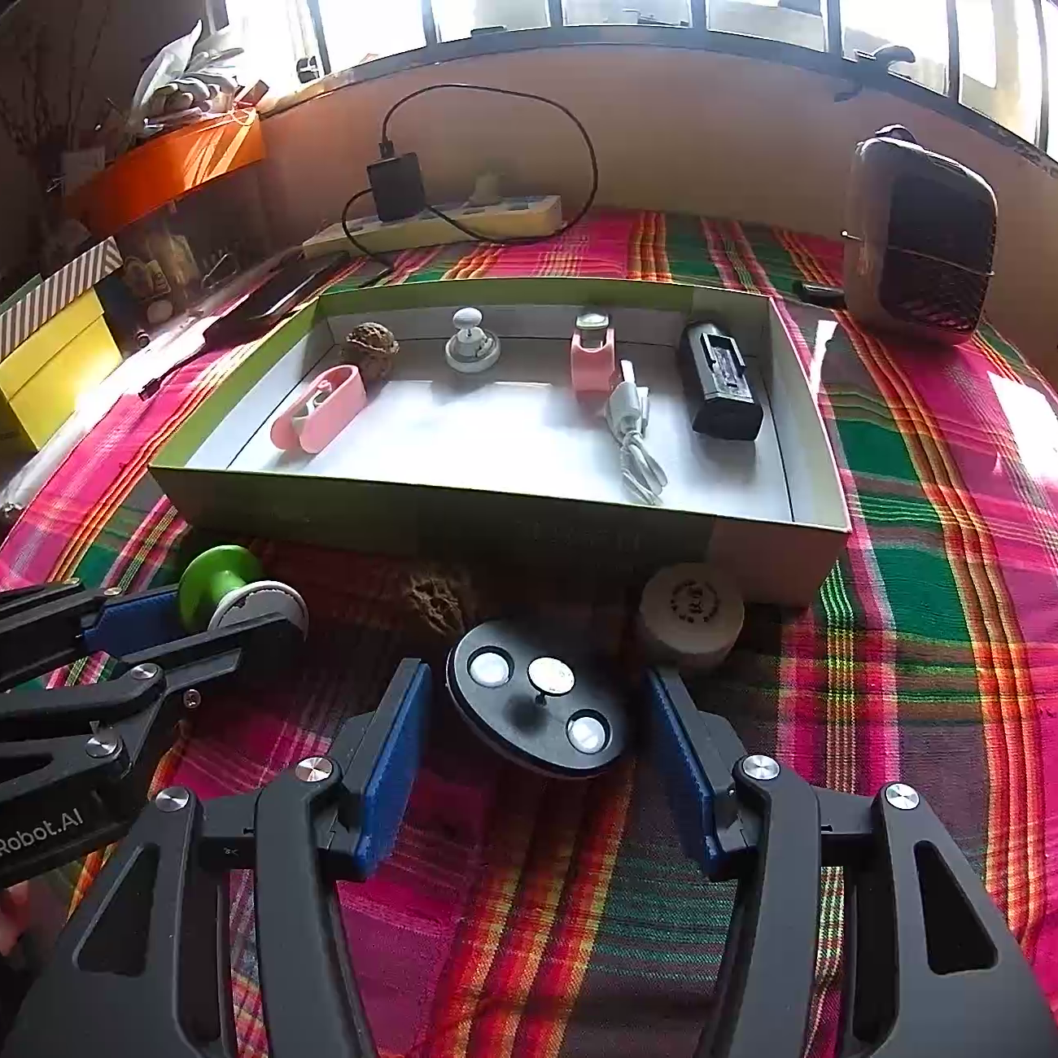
<question>A person stands across from the camera looking straight at it. To that person, is the spool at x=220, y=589 on the left or right side of the power strip?
A. left B. right</question>
<answer>B</answer>
<question>If someone named the wrong side of the black round disc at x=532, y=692 for the spool from the camera's view, which side would a correction say: right or left?
A. left B. right</question>
<answer>A</answer>
